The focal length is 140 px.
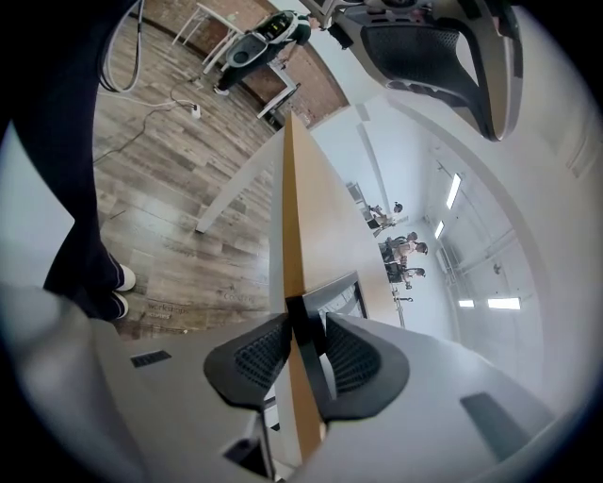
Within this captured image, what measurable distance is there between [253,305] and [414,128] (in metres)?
4.788

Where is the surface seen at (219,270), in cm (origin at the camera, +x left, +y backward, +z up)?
(46.8, -71.0, -15.6)

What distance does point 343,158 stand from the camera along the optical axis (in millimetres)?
3539

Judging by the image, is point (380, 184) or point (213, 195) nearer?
point (213, 195)

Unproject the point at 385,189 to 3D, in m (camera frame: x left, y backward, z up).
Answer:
(-2.914, -4.515, 1.884)

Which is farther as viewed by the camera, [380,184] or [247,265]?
[380,184]

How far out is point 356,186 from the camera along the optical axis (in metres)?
4.455

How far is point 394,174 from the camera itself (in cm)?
387.6

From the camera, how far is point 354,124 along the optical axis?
2.627 m

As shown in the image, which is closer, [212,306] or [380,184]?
[212,306]

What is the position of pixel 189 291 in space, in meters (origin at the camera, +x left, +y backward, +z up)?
(0.531, -0.538, -0.232)

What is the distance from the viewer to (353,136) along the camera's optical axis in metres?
2.926

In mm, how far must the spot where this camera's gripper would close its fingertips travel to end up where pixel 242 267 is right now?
831

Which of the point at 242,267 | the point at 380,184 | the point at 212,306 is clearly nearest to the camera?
the point at 212,306

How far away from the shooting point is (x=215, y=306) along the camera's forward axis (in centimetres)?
61.3

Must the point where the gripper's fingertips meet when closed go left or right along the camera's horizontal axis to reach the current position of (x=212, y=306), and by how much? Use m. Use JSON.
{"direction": "left", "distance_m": 0.447}

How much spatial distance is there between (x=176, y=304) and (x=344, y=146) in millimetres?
4202

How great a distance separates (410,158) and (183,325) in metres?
5.425

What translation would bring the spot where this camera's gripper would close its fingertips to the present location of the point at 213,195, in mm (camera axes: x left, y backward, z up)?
(604, -736, 364)

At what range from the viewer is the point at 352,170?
3921 millimetres

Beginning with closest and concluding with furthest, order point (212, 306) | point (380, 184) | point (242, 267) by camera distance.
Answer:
1. point (212, 306)
2. point (242, 267)
3. point (380, 184)

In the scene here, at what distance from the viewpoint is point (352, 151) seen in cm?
334.2

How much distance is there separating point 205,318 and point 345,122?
394.3 centimetres

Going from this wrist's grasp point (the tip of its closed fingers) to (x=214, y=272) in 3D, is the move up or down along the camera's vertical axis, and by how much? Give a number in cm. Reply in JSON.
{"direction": "down", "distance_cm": 10.9}

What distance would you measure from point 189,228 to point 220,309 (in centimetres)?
45.8

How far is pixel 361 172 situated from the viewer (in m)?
3.960

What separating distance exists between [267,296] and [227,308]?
0.972ft
